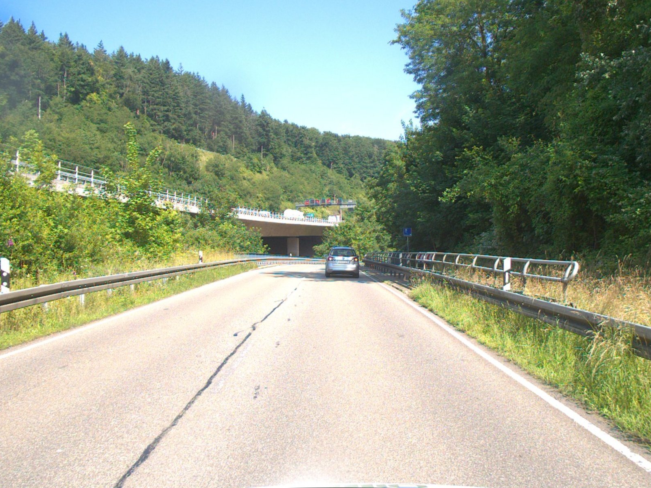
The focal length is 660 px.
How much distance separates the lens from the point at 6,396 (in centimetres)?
678

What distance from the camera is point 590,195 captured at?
17.7 meters

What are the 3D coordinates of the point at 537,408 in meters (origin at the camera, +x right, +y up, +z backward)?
(2.07, -1.54, -6.39)

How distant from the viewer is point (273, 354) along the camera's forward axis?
9.37 metres

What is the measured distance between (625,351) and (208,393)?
164 inches

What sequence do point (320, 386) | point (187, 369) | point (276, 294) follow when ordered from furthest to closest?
point (276, 294) > point (187, 369) > point (320, 386)

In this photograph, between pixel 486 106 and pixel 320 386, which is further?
pixel 486 106

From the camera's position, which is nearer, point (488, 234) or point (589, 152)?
point (589, 152)

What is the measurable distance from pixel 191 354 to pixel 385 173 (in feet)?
217

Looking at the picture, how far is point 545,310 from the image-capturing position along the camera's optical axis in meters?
9.69

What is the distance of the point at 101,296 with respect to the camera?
16128mm

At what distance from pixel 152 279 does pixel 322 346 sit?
11.2 meters

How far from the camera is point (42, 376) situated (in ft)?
25.6

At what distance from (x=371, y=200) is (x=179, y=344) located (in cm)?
6574

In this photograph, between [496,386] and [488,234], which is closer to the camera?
[496,386]

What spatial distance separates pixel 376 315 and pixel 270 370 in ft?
22.9

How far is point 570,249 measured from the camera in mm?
20396

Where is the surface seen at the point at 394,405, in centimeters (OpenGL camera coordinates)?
(68, -151, -643)

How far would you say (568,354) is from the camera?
26.0 ft

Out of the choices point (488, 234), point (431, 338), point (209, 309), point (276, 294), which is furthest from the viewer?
point (488, 234)

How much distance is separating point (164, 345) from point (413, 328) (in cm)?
477

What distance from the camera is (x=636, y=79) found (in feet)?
56.4

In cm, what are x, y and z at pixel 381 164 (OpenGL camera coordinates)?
(648, 883, -7615)
